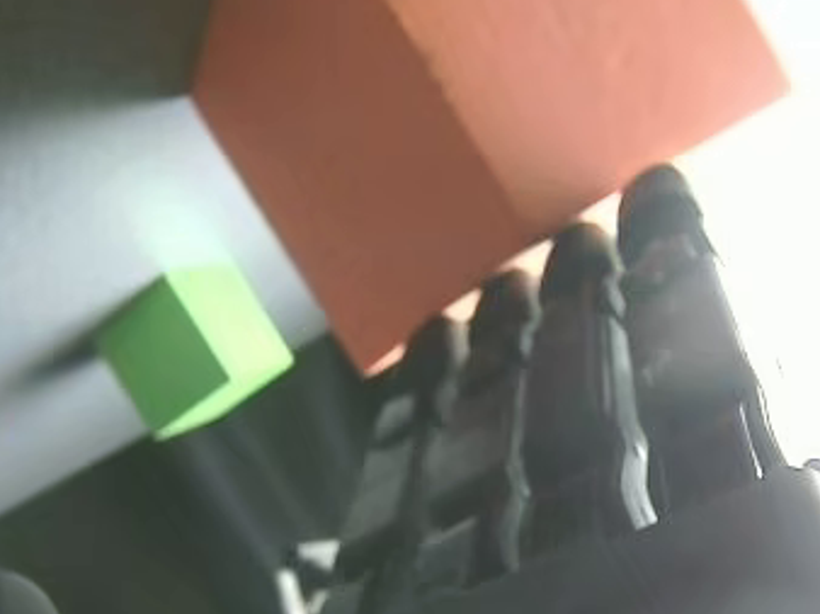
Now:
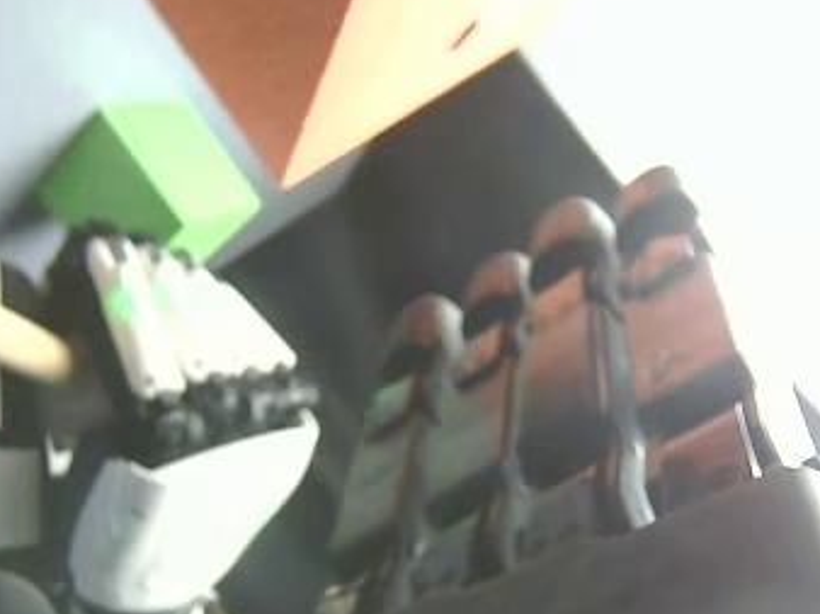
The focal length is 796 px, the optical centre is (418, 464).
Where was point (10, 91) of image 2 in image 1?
[100, 261]
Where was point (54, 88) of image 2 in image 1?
[133, 260]
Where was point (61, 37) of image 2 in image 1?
[154, 221]
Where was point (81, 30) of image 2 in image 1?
[170, 215]
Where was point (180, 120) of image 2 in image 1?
[226, 282]
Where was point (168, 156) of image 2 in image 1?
[217, 315]
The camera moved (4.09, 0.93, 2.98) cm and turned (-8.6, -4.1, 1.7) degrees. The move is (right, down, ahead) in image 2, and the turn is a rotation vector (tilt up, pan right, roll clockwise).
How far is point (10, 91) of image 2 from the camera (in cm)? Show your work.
Same point in image 1: (100, 261)
Lens distortion: small
Corrected for the turn = (100, 261) rotated by (8.6, 4.1, -1.7) degrees = (143, 144)
Disparity in x = 143 - 10 = 133 px
Pixels from centre = 143 - 418 = -275 px
Depth = (focal length * move right - pixels from centre * move ahead) / disparity = (796 * 4.09 - (-275) * 2.98) / 133 = (3255.64 - (-819.5)) / 133 = 4075.14 / 133 = 30.6 cm
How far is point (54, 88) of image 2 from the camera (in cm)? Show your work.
Same point in image 1: (133, 260)
Lens distortion: small
Corrected for the turn = (133, 260) rotated by (8.6, 4.1, -1.7) degrees = (175, 141)
Disparity in x = 175 - 54 = 121 px
Pixels from centre = 175 - 418 = -243 px
Depth = (focal length * move right - pixels from centre * move ahead) / disparity = (796 * 4.09 - (-243) * 2.98) / 121 = (3255.64 - (-724.14)) / 121 = 3979.78 / 121 = 32.9 cm
